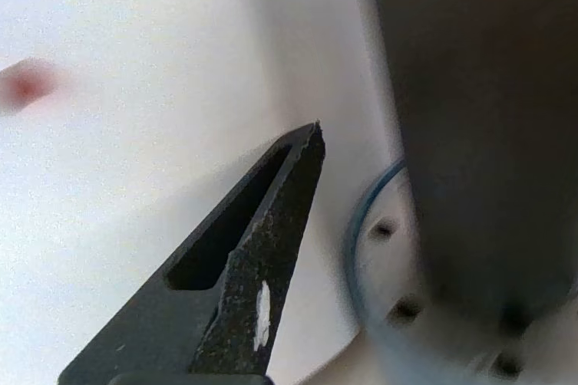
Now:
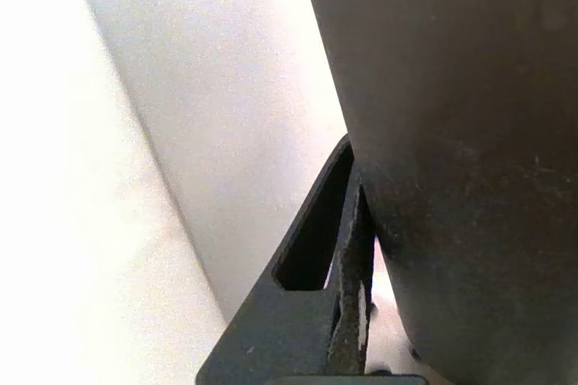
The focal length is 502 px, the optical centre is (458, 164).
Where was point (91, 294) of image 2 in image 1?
hidden
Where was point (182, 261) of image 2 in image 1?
hidden
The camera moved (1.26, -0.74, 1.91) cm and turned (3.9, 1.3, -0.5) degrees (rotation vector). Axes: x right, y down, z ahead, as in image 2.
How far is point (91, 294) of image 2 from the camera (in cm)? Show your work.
Same point in image 1: hidden, so can't triangulate
Estimated depth: about 9.9 cm
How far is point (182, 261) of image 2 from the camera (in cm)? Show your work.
Same point in image 1: hidden, so can't triangulate
Estimated depth: about 11.1 cm
